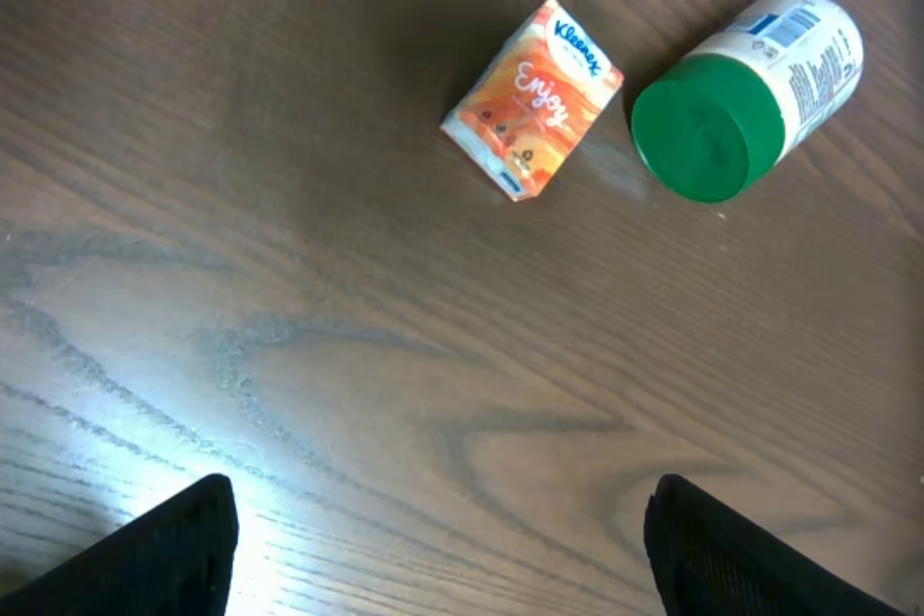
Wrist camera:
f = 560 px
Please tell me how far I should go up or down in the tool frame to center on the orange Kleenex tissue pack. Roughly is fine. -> Around 5 cm up, I think.
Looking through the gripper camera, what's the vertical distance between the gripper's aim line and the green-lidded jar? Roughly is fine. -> Offset is 5 cm up.
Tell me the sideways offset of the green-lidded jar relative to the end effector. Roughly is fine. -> Maybe 13 cm to the right.
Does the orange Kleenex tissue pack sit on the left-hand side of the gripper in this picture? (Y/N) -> N.
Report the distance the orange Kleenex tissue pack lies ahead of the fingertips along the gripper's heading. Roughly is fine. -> Approx. 18 cm.
